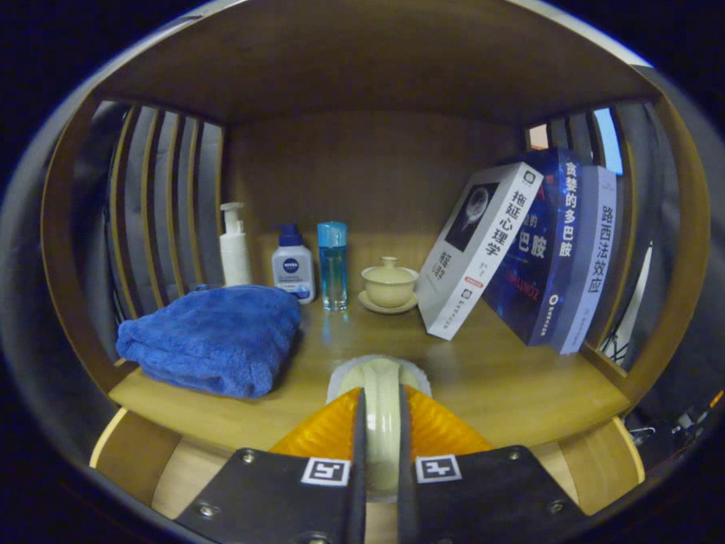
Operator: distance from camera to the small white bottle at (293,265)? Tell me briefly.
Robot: In this image, the depth of the small white bottle at (293,265) is roughly 38.2 centimeters.
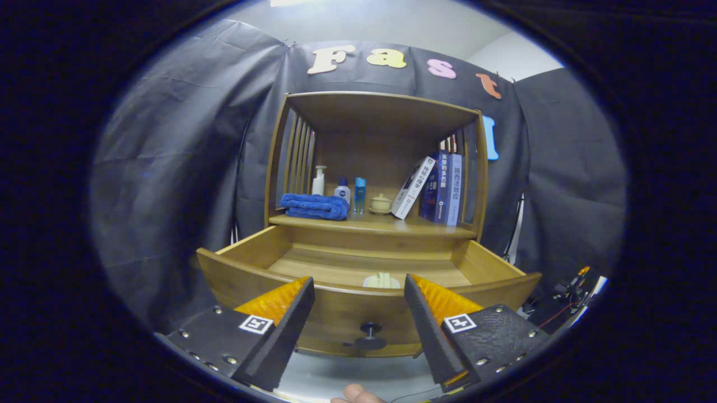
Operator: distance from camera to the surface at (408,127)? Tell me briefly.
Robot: In this image, the depth of the surface at (408,127) is roughly 58.9 centimeters.
